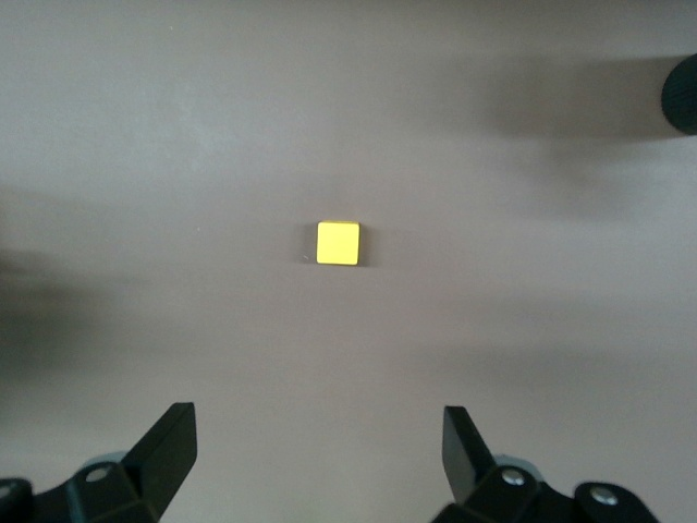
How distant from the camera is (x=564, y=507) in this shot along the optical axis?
0.100 meters

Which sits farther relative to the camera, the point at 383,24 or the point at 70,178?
the point at 70,178

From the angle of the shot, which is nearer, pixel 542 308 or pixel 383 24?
pixel 383 24

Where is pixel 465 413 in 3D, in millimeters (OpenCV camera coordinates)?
(37, 49, 136)

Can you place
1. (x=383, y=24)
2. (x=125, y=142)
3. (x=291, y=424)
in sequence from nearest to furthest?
(x=383, y=24)
(x=125, y=142)
(x=291, y=424)

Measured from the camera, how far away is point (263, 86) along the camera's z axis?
539 mm

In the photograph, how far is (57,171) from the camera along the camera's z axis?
1.864 feet

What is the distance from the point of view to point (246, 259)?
0.575m

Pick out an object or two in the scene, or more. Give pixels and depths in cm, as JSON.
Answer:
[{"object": "block", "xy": [338, 243], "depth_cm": 50.5}]

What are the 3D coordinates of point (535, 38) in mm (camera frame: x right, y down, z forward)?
(227, -277, 515)

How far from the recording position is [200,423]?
0.615m

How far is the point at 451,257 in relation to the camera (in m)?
0.561

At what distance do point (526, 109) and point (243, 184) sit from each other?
37.6cm

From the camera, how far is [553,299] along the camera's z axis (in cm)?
56.3

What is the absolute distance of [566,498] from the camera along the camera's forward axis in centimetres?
10.4

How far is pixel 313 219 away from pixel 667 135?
46.1 centimetres

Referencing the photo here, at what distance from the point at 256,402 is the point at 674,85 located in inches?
26.46

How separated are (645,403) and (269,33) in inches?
27.80
